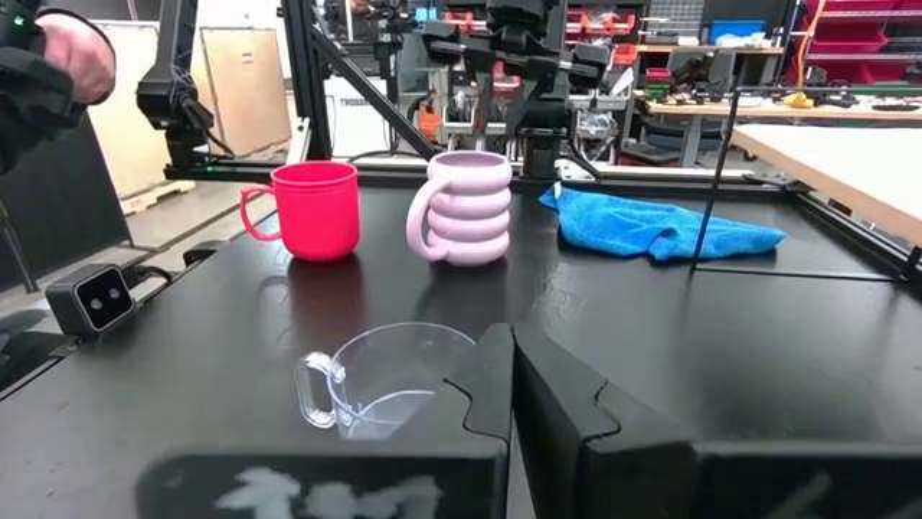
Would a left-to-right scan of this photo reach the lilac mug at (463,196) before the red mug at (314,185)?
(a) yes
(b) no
b

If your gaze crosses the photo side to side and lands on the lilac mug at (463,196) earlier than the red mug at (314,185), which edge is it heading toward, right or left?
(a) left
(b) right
a

